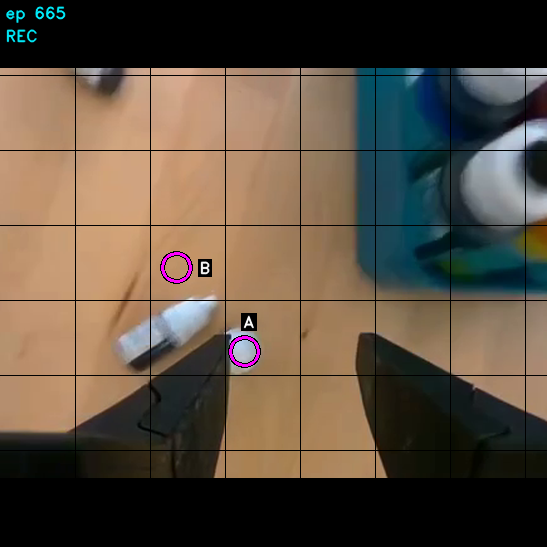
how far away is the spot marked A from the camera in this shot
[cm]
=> 19.5 cm from the camera.
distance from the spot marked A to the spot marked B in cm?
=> Roughly 5.4 cm in a straight line.
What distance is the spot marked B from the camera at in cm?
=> About 20.2 cm from the camera.
